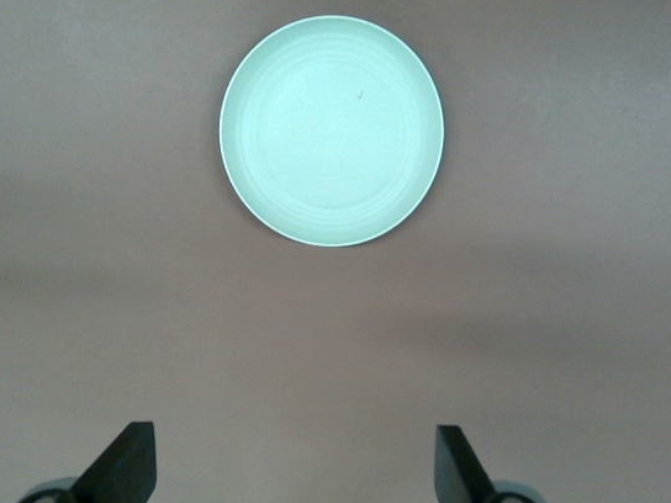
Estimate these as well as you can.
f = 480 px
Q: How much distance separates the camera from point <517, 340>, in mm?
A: 565
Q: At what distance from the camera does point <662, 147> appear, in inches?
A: 20.1
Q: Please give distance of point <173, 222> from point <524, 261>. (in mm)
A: 398
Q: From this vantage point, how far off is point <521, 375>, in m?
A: 0.575
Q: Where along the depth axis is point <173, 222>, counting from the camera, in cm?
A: 53.1
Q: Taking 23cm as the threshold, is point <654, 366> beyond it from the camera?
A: yes
